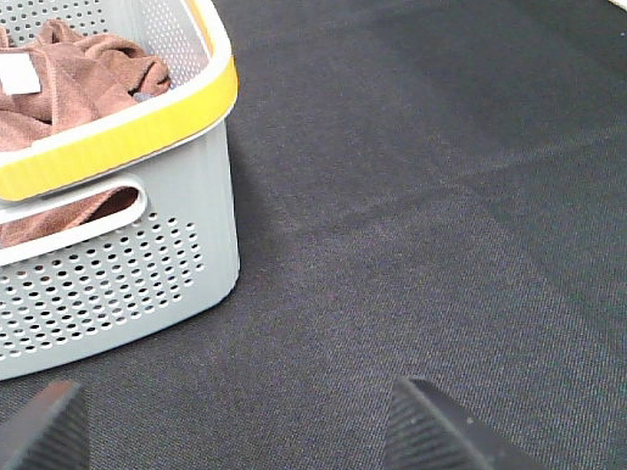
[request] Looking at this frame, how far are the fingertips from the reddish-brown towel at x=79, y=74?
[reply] 0.450 m from the fingertips.
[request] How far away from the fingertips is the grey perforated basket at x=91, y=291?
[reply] Estimated at 0.269 m.
